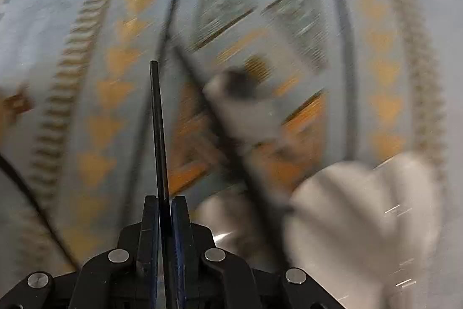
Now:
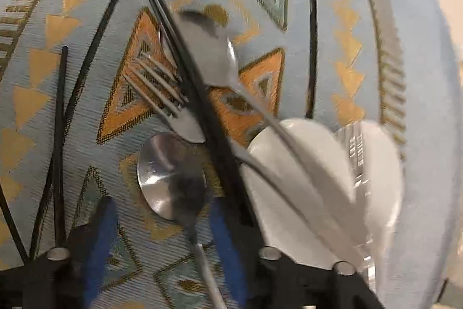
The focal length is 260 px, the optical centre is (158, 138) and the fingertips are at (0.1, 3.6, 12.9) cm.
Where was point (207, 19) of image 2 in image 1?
[249, 72]
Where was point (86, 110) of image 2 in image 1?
[150, 172]
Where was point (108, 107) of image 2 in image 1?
[169, 168]
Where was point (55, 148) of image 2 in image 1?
[125, 207]
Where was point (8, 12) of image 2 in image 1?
[59, 78]
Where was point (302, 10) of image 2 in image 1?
[338, 43]
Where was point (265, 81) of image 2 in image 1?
[309, 128]
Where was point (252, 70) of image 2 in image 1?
[297, 119]
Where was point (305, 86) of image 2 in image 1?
[343, 127]
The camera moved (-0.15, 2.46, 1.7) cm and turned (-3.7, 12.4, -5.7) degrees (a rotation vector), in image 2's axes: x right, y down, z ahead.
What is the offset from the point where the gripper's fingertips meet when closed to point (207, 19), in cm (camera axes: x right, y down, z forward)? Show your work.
Match in image 1: (249, 72)
Lens distortion: too large to triangulate
Estimated depth ≈ 14.4 cm
Right of the camera ≈ 3.0 cm
Down from the camera ≈ -7.3 cm
Offset = (right, down, depth) - fingertips = (3.0, -7.3, 14.4) - (0.1, 3.6, 12.9) = (2.9, -10.9, 1.5) cm
If I closed now, would that point be between the fingertips? no
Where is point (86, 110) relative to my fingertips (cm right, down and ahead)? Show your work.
Match in image 1: (150, 172)
Lens distortion: small
Corrected for the turn = (150, 172) rotated by (3.7, -12.4, 5.7) degrees = (90, 152)
Disparity in y = 152 - 110 = 42 px
Pixels from centre = 152 - 138 = 14 px
Depth = (focal length × move down - pixels from centre × move ahead) / disparity = (260 × 2.46 - 14 × 1.7) / 42 = (639.6 - 23.8) / 42 = 615.8 / 42 = 14.7 cm
Right of the camera = (x - centre x) × depth / focal length = (86 - 158) × 14.7 / 260 = -4.1 cm
Down from the camera = (y - centre y) × depth / focal length = (110 - 138) × 14.7 / 260 = -1.6 cm
Offset = (right, down, depth) - fingertips = (-4.1, -1.6, 14.7) - (0.1, 3.6, 12.9) = (-4.2, -5.2, 1.8) cm
If I closed now, would that point be between the fingertips? no
